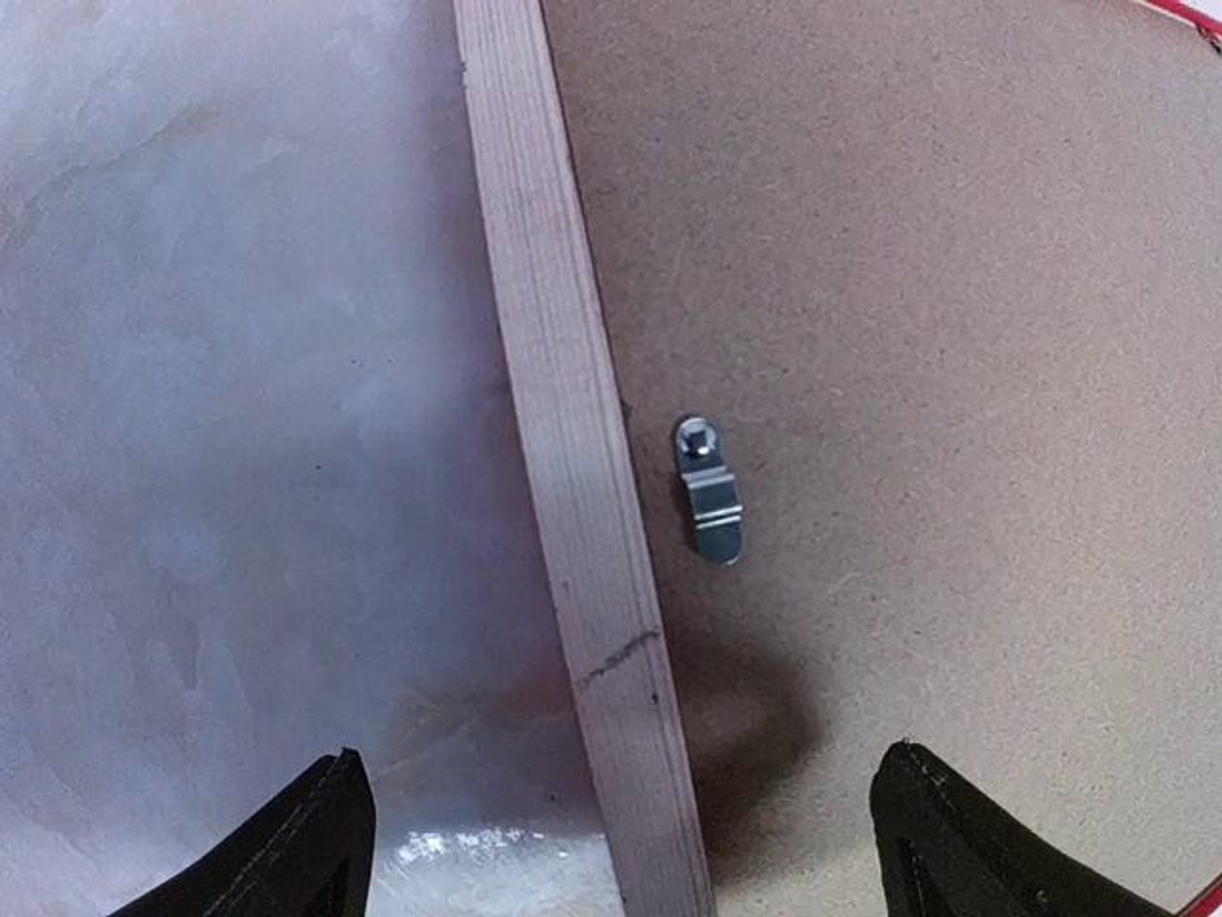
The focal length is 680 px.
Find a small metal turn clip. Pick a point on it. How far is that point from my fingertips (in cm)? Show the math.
Where the fingertips would meet: at (620, 793), depth ≈ 9.4 cm
Small metal turn clip: at (711, 490), depth ≈ 11.2 cm
Forward = object depth - fingertip depth = 11.2 - 9.4 = 1.8 cm
Right of the fingertips ≈ 1.5 cm
Down from the fingertips ≈ -4.6 cm
Total distance = √(forward² + right² + down²) = √(1.8² + 1.5² + (-4.6)²) = 5.2 cm
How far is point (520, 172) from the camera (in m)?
0.098
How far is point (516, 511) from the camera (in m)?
0.114
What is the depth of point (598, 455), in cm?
9.5
